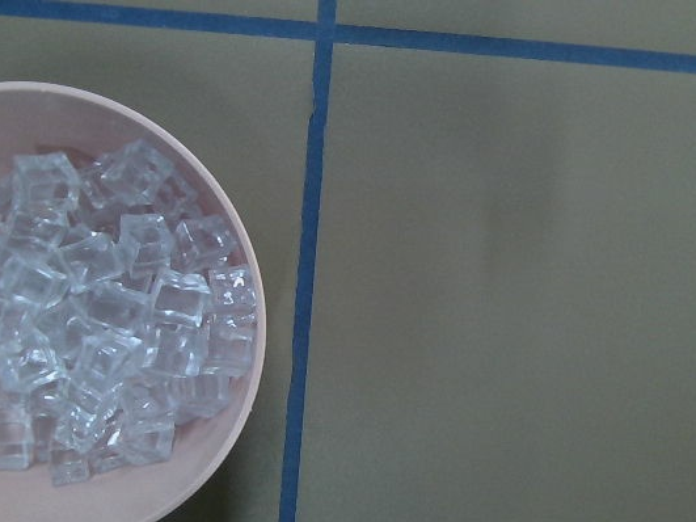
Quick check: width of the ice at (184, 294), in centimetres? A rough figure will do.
3 cm.
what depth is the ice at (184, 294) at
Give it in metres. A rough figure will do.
0.30 m.
